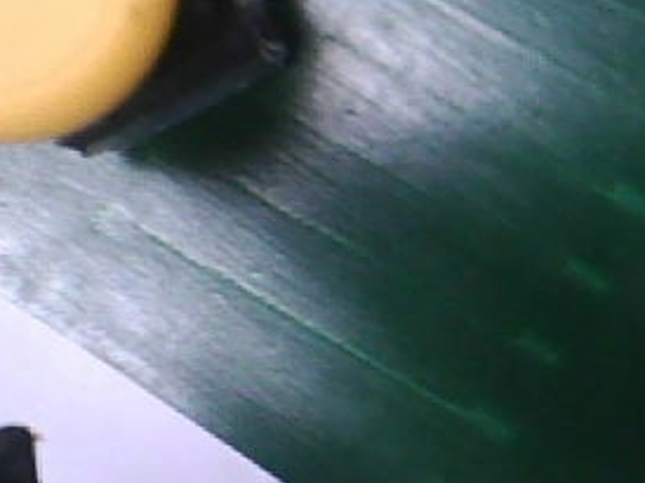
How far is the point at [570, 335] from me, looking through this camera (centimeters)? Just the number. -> 19.4
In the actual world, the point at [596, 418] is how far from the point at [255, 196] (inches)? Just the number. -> 2.7
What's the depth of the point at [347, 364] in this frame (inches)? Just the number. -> 7.8
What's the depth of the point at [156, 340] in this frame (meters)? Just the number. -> 0.202
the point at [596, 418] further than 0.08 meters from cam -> yes
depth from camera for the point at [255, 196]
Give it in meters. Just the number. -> 0.198
